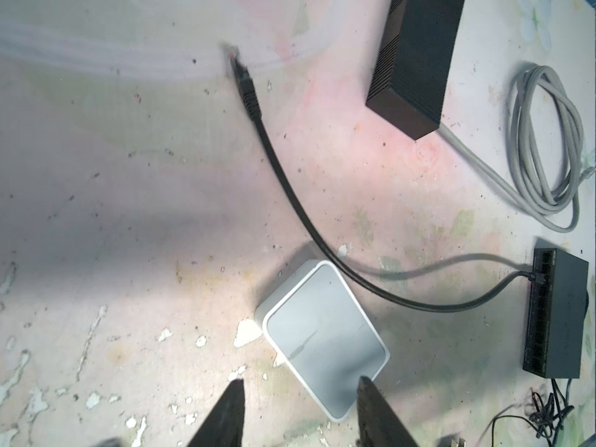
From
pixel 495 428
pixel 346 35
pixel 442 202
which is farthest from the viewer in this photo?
pixel 495 428

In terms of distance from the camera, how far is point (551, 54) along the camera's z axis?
1.293 ft

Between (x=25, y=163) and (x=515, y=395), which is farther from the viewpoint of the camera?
(x=515, y=395)

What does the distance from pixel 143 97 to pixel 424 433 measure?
373mm

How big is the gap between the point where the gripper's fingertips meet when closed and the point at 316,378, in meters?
0.10

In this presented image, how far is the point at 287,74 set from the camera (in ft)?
0.68

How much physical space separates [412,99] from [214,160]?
0.578ft

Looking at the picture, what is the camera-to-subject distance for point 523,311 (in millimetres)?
338

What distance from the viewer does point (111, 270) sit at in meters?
0.15

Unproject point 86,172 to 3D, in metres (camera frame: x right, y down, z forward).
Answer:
(-0.123, -0.027, 0.149)

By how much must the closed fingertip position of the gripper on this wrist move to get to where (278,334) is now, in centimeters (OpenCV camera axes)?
(-1.3, 1.3, 7.6)

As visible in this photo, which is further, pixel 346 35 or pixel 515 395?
pixel 515 395

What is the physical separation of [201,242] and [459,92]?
319mm

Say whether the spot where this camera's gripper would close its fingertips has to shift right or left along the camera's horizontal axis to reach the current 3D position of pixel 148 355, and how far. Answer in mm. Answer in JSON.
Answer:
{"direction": "left", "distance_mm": 94}

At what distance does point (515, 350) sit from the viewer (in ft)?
1.07

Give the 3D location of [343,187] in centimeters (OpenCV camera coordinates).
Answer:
(4.0, -2.8, 22.3)

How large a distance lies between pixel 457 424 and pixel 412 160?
0.929ft

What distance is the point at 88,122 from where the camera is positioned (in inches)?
5.95

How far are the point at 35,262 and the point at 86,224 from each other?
1.16 inches

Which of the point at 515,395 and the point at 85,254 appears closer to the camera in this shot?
the point at 85,254

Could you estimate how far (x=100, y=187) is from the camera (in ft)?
0.49

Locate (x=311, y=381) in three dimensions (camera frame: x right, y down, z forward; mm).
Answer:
(10, 107, 173)

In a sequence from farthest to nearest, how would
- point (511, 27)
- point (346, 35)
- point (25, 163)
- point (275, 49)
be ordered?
point (511, 27) > point (346, 35) > point (275, 49) > point (25, 163)

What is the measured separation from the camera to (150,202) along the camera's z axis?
0.527 ft

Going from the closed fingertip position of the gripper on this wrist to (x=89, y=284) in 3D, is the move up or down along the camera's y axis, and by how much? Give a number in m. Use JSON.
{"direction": "up", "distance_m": 0.025}

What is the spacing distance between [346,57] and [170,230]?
201 mm

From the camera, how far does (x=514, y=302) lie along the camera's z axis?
329 millimetres
